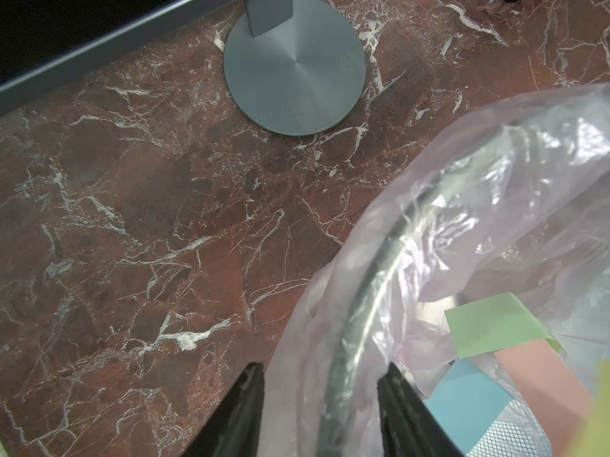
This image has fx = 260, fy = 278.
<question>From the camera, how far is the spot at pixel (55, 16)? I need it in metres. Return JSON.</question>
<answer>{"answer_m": 0.152}</answer>
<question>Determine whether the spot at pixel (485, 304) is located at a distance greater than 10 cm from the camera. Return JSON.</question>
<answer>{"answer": true}</answer>
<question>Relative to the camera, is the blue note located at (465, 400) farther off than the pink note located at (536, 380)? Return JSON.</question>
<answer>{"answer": true}</answer>
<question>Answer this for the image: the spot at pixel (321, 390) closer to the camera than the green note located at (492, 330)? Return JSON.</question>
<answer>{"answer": true}</answer>
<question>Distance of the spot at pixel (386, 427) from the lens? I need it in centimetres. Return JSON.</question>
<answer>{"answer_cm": 7.9}</answer>
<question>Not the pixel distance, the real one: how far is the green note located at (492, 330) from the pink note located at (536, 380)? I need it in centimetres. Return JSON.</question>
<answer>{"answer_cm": 3.8}</answer>
